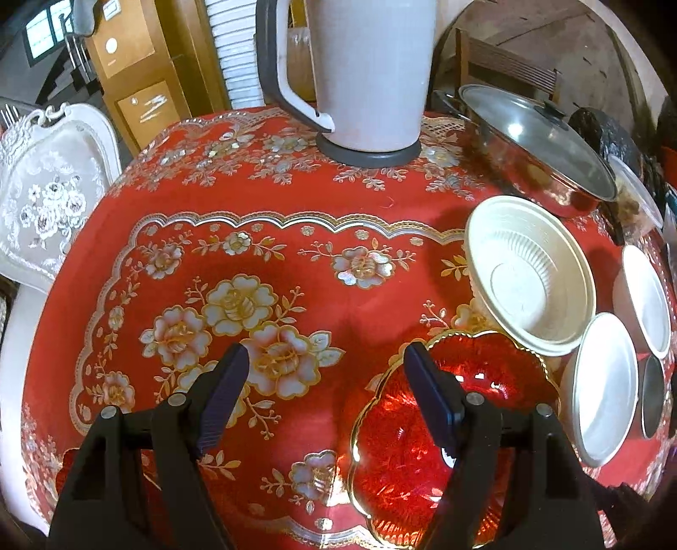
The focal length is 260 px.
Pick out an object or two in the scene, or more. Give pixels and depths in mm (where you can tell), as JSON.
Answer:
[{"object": "white plate", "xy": [603, 385]}, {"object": "steel bowl", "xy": [653, 398]}, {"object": "white ornate chair", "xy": [46, 195]}, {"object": "white electric kettle", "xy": [363, 76], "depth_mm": 196}, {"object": "lidded steel pan", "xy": [538, 148]}, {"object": "cream ribbed bowl", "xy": [530, 275], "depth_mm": 201}]

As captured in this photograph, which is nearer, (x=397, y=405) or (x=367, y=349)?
(x=397, y=405)

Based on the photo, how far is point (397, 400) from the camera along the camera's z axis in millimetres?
147

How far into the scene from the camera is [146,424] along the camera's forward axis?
0.199ft

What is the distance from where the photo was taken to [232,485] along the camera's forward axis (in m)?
0.13

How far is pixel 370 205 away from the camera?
252mm

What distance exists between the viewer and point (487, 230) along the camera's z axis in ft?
0.66

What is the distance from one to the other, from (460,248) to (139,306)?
31.7 cm

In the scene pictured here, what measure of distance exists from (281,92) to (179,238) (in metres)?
0.18

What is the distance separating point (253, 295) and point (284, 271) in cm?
3.4

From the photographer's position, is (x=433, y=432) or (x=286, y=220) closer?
(x=433, y=432)

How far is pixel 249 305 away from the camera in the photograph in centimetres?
20.5

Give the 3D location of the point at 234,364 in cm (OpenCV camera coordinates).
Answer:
(-3.7, 3.5, 9.8)

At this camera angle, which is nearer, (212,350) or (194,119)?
(212,350)

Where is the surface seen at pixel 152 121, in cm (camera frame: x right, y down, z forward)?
(-67.9, -61.1, 71.5)

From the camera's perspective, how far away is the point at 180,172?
318mm

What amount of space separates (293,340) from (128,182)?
404mm

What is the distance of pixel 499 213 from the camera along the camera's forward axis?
0.635 feet
